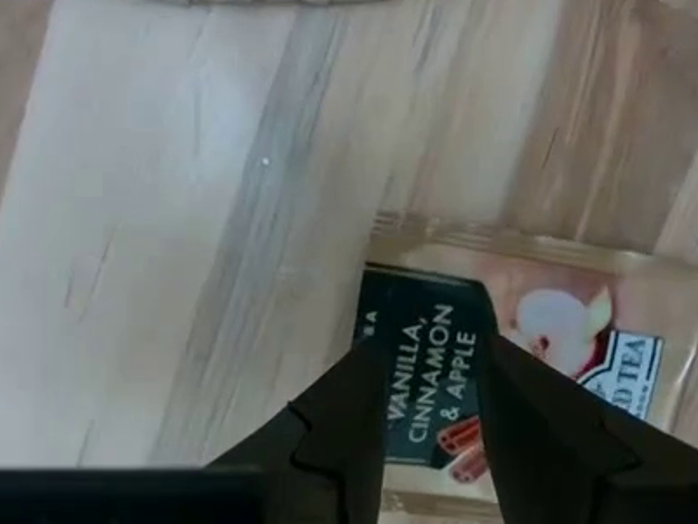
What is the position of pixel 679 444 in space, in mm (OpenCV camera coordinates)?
(38, 21, 62)

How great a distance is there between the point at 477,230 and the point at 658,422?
0.062 meters

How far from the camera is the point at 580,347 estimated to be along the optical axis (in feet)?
0.395

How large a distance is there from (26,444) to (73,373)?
0.065 feet

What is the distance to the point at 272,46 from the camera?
0.112 meters

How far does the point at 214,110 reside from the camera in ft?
0.374

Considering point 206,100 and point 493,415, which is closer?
point 493,415

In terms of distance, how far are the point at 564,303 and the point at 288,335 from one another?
60mm

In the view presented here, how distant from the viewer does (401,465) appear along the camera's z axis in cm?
12.5

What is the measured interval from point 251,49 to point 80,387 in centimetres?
7.9

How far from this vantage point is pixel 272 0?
110 mm

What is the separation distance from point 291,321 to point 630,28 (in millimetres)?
93

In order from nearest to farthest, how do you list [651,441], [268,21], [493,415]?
[651,441]
[493,415]
[268,21]

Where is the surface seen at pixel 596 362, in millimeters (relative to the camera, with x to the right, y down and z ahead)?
(55, 22, 121)

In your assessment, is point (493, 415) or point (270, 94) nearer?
point (493, 415)

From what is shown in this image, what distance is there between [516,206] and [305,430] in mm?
72

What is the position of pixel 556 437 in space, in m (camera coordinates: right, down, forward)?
(0.025, 0.021, 0.066)

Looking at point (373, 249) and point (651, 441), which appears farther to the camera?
point (373, 249)

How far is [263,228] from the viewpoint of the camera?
0.118m

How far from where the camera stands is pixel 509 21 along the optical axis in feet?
0.367

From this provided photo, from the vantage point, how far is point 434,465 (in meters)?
0.125

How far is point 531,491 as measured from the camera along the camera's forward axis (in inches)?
2.93

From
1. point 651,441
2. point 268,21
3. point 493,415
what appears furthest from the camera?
point 268,21
